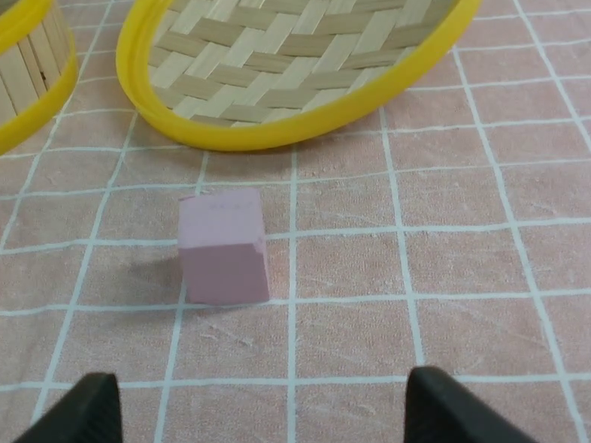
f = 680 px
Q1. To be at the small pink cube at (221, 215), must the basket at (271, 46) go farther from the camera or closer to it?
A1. closer

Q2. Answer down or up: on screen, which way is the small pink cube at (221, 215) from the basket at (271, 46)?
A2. down

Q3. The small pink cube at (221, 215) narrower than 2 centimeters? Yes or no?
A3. no

